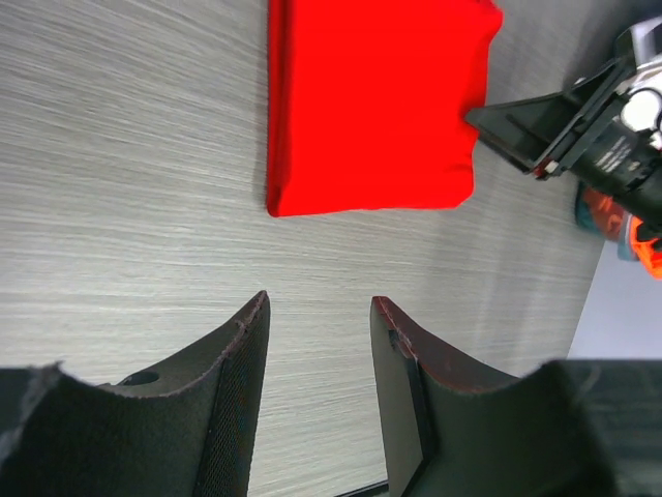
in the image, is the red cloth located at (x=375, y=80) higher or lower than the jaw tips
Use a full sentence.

The red cloth located at (x=375, y=80) is higher in the image.

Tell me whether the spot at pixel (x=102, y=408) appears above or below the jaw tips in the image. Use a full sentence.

In the image, the spot at pixel (x=102, y=408) is below the jaw tips.

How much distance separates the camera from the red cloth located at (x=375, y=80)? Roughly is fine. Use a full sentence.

Seen from the camera, the red cloth lies at a depth of 334 mm.

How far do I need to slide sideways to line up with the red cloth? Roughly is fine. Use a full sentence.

Lining my fingers up with the red cloth takes a sideways move of 42 mm right.

